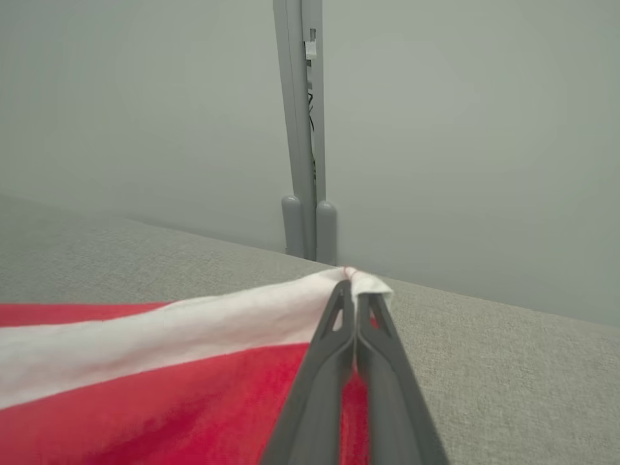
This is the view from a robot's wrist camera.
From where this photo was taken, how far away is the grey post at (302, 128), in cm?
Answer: 54.8 centimetres
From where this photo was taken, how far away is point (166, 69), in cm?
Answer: 57.4 centimetres
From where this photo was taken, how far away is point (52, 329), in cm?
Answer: 22.1 centimetres
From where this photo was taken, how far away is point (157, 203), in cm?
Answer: 78.1 centimetres
